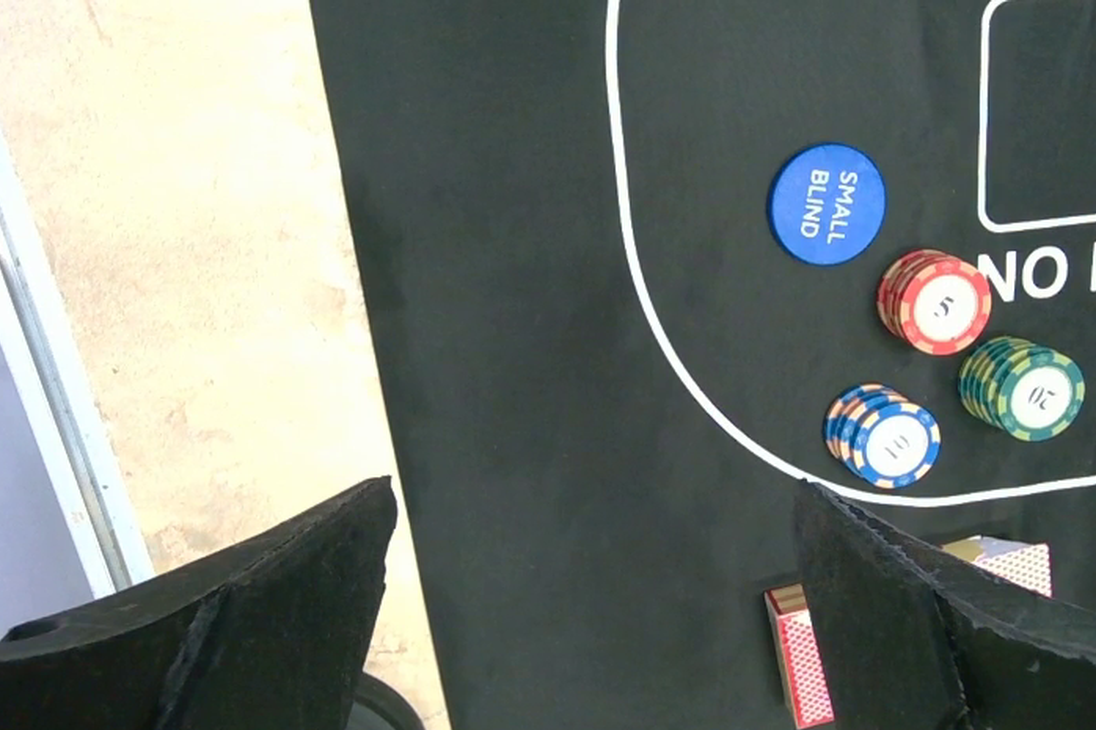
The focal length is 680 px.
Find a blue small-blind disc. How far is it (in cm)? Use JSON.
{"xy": [828, 192], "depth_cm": 27.6}
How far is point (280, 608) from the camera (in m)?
0.096
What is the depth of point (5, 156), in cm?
25.0
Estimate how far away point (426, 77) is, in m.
0.255
